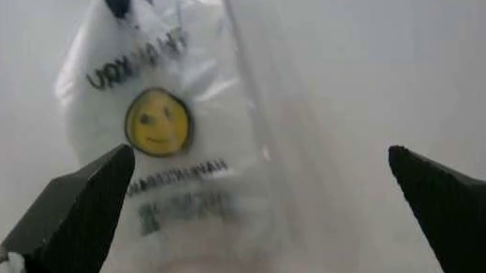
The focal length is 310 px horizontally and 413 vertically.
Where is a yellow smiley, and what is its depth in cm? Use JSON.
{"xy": [159, 120], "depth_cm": 48.8}
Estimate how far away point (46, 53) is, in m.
0.51
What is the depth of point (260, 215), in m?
0.43
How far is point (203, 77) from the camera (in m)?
0.42
